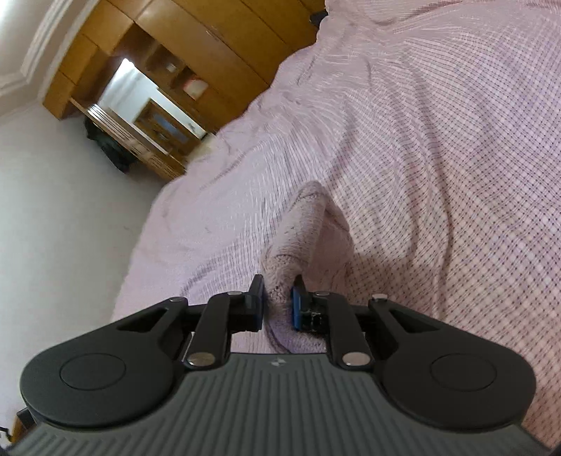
Input: Depth of point (231, 27) from the viewer, in cm? Format: JSON
Output: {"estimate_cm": 200.9}
Input: Depth of point (248, 102) from the viewer, in cm? Format: JSON
Output: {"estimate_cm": 248.5}
Input: Depth of point (235, 32) from the viewer, in cm? Format: JSON
Output: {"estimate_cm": 203.9}
Input: Depth of point (474, 273) from the viewer, in cm? Format: JSON
Output: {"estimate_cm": 16.6}
Input: Depth of point (413, 40) from the viewer, in cm? Format: JSON
Output: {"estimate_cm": 32.9}
